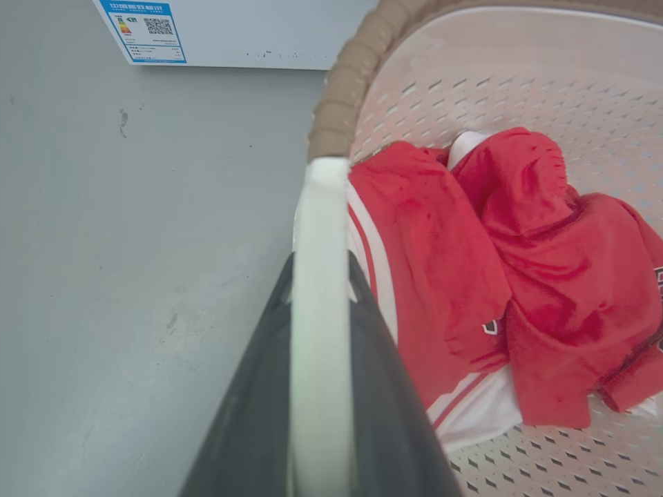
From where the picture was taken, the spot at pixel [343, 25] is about 14.9 inches away.
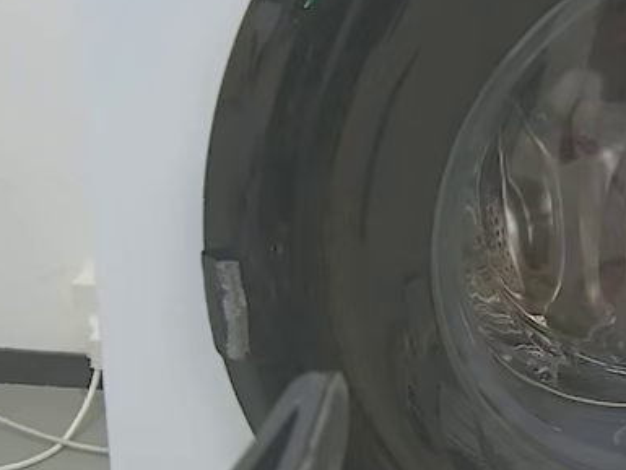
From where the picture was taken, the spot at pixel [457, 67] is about 13.7 inches away.
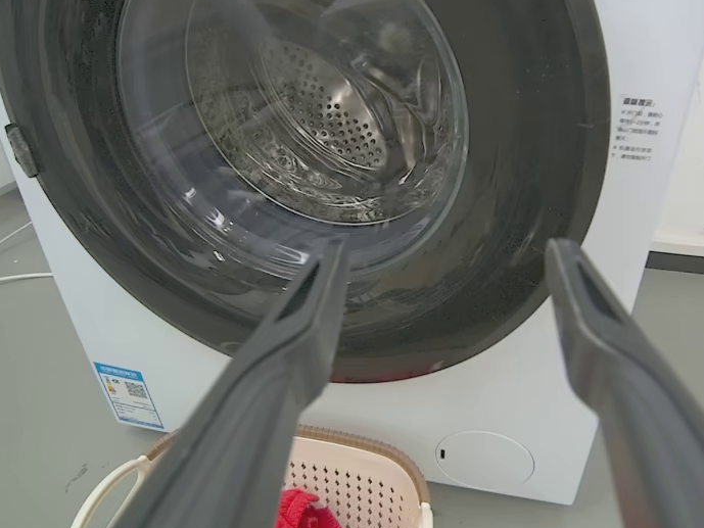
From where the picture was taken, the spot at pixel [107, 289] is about 24.1 inches away.
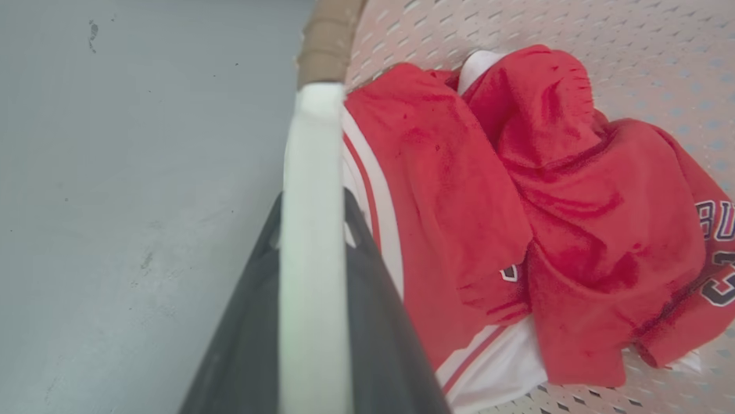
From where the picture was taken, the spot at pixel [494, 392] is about 10.4 inches away.
